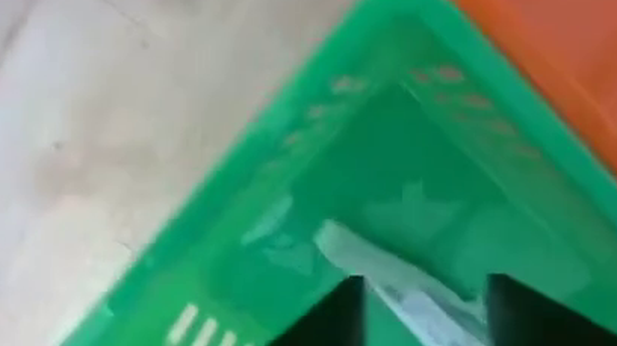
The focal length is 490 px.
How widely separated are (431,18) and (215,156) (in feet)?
0.270

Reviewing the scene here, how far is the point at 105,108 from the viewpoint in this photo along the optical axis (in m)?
0.138

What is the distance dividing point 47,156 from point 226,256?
0.054m

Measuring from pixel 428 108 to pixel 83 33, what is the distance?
8.8cm

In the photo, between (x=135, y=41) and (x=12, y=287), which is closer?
(x=135, y=41)

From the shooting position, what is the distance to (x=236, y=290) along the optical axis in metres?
0.149

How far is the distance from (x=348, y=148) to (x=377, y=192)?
15 mm

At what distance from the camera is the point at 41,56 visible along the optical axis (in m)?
0.135

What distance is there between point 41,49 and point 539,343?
0.133m

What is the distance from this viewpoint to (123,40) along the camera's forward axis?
0.432 feet

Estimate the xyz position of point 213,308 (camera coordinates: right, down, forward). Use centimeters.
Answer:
(-2.7, 4.0, 14.7)

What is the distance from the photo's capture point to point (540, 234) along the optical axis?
0.134 metres

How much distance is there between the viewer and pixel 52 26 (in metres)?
0.133

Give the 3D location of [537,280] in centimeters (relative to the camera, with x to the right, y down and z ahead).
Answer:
(6.9, 3.2, 13.8)

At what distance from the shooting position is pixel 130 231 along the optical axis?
0.148 m

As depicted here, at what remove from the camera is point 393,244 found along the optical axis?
0.459 feet

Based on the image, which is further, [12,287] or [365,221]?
[12,287]

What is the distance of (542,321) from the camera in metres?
0.073

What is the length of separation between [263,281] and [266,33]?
70mm

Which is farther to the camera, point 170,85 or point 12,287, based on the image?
point 12,287

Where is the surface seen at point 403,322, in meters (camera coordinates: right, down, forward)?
(0.029, 0.046, 0.146)
